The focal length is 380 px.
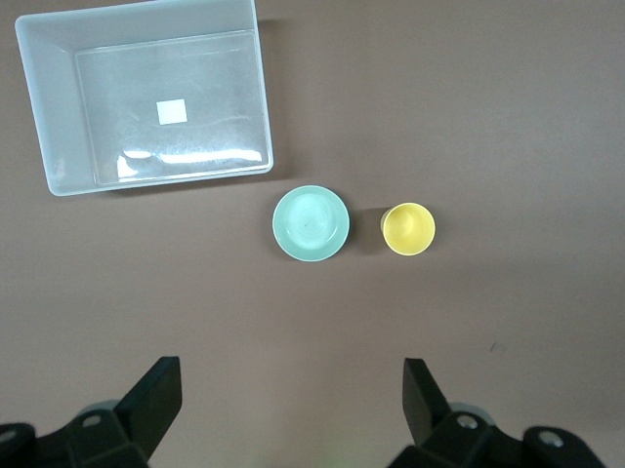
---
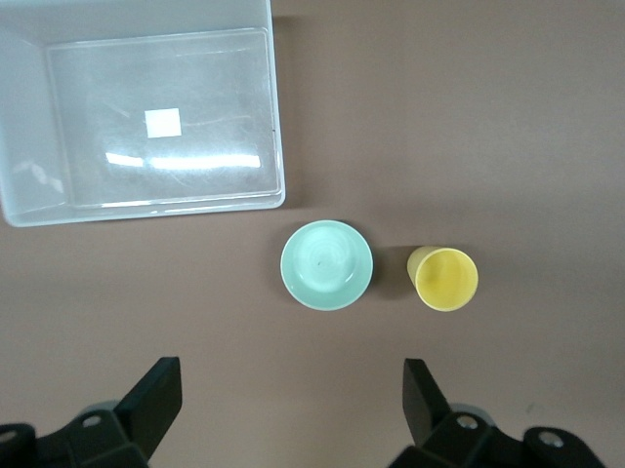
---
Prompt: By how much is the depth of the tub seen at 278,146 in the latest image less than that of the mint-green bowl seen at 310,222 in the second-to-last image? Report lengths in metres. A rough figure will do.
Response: 0.20 m

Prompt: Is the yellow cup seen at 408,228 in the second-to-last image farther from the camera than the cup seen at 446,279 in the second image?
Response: yes

